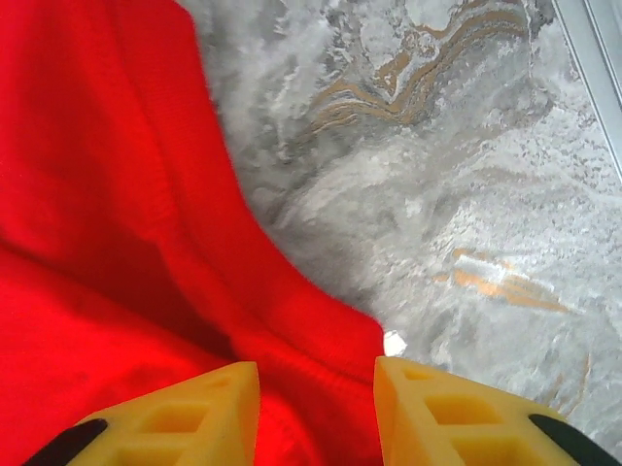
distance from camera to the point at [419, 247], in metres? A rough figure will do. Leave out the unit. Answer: 0.13
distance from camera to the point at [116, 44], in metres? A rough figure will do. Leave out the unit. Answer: 0.10
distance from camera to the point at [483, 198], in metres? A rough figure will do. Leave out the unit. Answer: 0.13
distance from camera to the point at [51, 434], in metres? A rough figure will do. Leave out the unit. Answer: 0.12
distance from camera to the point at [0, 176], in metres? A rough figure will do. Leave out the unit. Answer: 0.10
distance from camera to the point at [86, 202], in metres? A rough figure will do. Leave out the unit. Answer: 0.11
